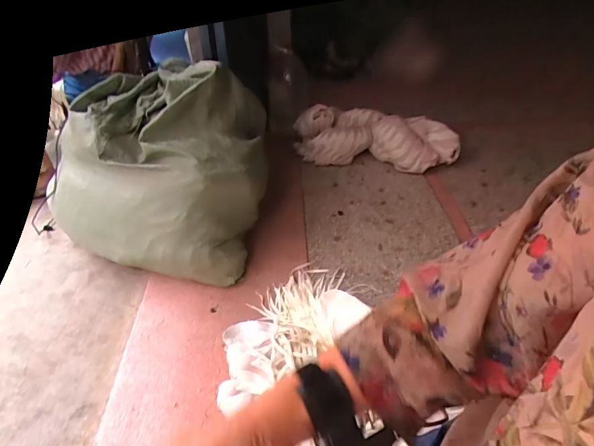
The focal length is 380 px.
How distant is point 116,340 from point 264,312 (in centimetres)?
41.5

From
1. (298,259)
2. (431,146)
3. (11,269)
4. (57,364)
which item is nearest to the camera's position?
(57,364)

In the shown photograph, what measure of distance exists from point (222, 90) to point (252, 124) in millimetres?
175

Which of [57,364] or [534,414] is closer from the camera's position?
[534,414]

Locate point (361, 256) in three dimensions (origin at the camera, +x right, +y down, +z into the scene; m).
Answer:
(0.221, 0.113, 1.289)

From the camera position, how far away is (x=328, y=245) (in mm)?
1322

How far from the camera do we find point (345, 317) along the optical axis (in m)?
1.01

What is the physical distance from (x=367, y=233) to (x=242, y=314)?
55.0 cm

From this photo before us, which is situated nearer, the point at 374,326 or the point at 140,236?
the point at 374,326

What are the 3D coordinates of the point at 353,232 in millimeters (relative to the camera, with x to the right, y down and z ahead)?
(208, 33, 1388)

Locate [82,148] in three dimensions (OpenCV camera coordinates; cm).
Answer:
(-59.3, -20.6, 105.0)

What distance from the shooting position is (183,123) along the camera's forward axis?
1087mm

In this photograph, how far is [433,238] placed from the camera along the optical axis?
1385 mm

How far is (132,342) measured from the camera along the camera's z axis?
1.04 m

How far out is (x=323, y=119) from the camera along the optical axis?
5.881 ft

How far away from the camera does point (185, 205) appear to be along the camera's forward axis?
107.5 centimetres

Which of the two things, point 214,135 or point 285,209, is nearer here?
point 214,135

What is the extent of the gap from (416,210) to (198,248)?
0.87m

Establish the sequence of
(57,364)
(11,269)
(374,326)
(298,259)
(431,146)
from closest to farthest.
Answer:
(374,326)
(57,364)
(298,259)
(11,269)
(431,146)

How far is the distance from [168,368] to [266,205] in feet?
2.24

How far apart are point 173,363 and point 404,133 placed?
4.174ft

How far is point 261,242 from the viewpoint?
1.33m

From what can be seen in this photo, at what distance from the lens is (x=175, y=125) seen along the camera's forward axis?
108.6cm
